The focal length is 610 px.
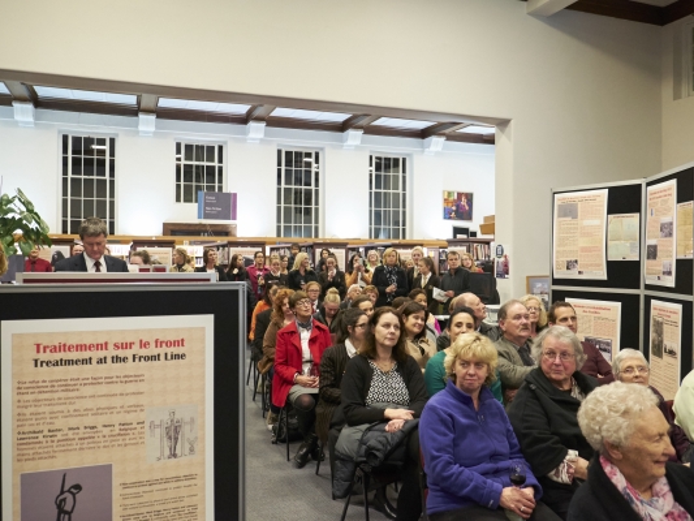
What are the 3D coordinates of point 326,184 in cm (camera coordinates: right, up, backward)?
(-55, 200, -1609)

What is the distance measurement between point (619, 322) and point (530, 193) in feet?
7.49

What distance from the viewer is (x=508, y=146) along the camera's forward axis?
6.82 metres

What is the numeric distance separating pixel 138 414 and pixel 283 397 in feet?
12.6

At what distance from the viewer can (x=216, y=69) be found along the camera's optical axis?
5585 mm

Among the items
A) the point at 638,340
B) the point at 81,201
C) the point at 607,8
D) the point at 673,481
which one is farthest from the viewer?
the point at 81,201

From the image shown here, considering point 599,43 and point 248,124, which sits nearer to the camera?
point 599,43

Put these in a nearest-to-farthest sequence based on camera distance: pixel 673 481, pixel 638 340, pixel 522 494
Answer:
pixel 673 481
pixel 522 494
pixel 638 340

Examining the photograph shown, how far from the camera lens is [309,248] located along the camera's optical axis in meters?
12.9

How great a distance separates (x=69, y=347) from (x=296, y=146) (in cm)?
1516

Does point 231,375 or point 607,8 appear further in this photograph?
point 607,8

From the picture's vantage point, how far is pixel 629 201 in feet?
15.9

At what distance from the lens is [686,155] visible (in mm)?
7199

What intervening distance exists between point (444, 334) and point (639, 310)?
1637 mm

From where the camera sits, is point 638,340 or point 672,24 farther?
point 672,24

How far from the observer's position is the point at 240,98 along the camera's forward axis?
19.3ft

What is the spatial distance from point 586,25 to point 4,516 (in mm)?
7666

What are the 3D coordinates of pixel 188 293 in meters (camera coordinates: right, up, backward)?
(-0.33, -0.07, -1.27)

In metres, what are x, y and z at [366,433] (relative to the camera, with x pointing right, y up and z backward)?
(0.11, -0.96, -3.42)

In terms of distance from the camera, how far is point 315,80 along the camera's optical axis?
594 centimetres

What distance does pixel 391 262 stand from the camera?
28.7ft

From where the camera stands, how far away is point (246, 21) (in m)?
5.70

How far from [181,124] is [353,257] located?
653 cm
